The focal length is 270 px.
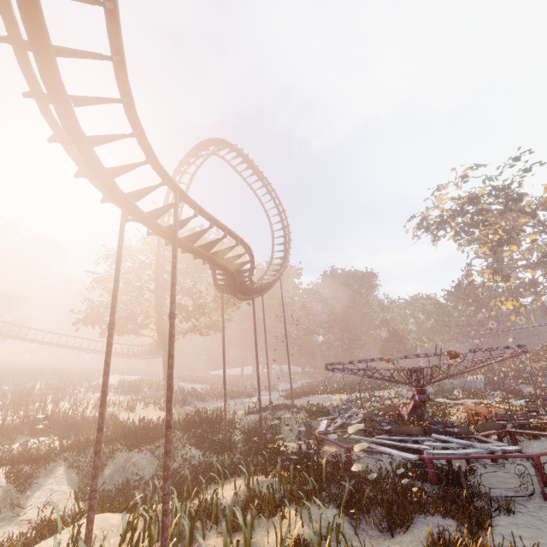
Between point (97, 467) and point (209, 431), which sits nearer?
point (97, 467)

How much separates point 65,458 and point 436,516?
14.7 meters

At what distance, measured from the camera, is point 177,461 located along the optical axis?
531 inches

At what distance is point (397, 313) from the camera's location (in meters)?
76.0

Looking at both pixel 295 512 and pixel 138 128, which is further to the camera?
pixel 295 512

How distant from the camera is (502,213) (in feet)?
112

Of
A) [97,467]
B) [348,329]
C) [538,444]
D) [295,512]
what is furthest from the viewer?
[348,329]

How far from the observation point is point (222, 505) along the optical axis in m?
9.55

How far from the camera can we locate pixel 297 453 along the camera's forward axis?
14758 mm

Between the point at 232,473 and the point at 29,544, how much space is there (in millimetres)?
6754

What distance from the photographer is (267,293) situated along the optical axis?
7550 centimetres

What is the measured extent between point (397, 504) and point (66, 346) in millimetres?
44776

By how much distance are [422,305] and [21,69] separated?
8248 cm

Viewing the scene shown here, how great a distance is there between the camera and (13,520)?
29.9 feet

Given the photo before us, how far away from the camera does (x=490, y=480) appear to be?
1004cm

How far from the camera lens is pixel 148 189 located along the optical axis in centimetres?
796

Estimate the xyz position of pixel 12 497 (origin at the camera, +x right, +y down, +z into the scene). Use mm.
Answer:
(-9547, 8203, 10000)

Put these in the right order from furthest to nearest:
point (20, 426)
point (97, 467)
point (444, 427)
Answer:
point (20, 426) → point (444, 427) → point (97, 467)

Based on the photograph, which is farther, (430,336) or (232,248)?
(430,336)

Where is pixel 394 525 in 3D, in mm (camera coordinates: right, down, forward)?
(3375, 7025, 7633)

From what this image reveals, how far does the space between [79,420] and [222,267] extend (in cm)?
1736

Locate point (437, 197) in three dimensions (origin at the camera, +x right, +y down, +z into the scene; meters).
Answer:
(20.63, -9.53, 34.47)

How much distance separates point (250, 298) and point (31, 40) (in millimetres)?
16943
